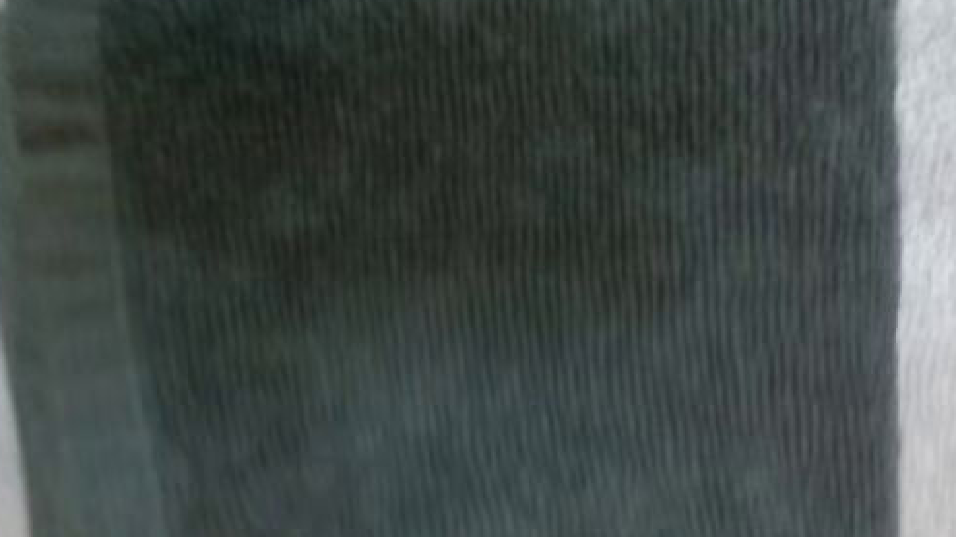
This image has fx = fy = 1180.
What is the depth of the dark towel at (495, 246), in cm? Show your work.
True span ≈ 15.5 cm
Opposite edges: (13, 248), (897, 246)
Span in the image = √((897 − 13)² + (248 − 246)²) = 884 px
Depth = focal length × true span / span in the image = 1180 × 15.5 / 884 = 20.7 cm
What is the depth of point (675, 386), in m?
0.207
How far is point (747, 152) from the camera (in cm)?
19.8
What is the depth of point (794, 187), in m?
0.200
